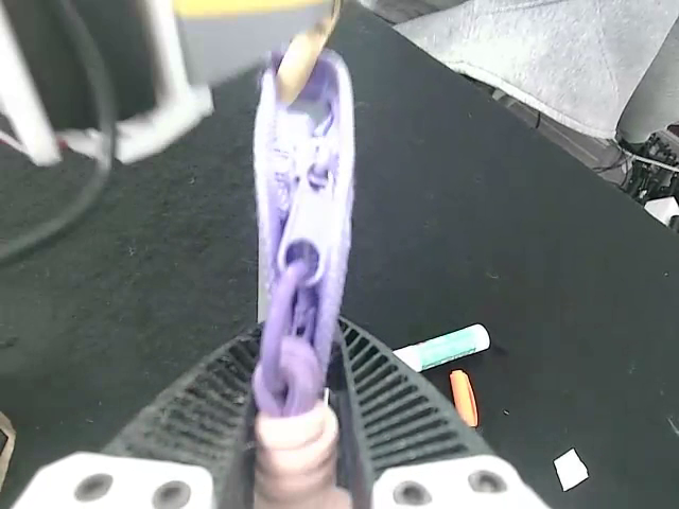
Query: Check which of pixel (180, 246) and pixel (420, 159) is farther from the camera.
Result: Pixel (420, 159)
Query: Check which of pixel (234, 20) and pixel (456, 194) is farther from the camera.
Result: Pixel (456, 194)
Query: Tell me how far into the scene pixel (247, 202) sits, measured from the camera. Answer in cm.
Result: 39.8 centimeters
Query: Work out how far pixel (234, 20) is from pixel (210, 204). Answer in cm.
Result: 28.8 centimeters
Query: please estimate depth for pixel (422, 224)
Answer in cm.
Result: 41.7 centimeters
